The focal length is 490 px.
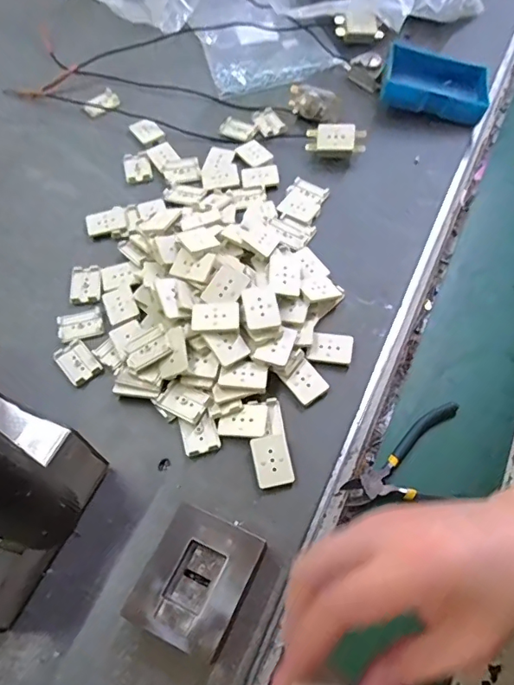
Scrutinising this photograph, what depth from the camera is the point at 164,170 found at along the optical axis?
1.755 ft

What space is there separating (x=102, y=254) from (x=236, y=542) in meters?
0.31

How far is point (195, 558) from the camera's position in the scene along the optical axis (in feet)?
1.06

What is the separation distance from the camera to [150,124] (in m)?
0.56

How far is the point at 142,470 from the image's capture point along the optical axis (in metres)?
0.38

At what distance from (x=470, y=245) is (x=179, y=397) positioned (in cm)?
34.0

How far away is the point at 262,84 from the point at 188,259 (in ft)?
0.95

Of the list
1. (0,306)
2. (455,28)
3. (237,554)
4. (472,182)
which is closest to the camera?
(237,554)

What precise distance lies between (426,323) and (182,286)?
23.8cm

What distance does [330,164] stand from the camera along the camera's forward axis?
53.2 cm

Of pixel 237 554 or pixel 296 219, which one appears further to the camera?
pixel 296 219

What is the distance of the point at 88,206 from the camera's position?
0.52 m

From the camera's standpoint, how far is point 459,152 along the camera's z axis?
54.4 centimetres

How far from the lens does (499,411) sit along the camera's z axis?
0.42 metres

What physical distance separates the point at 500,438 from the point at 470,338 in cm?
10.1

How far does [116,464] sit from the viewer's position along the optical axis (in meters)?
0.38

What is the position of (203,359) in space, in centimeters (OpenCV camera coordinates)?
(-4.3, 1.5, 40.0)

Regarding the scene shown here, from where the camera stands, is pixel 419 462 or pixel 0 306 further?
pixel 0 306

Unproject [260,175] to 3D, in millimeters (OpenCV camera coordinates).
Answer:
(4, -169, 524)

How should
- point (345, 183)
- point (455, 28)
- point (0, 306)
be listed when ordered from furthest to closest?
1. point (455, 28)
2. point (345, 183)
3. point (0, 306)

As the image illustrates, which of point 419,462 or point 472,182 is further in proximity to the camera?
point 472,182

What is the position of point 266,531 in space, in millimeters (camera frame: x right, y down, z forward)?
(7, 137, 346)

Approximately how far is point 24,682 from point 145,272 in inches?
12.43
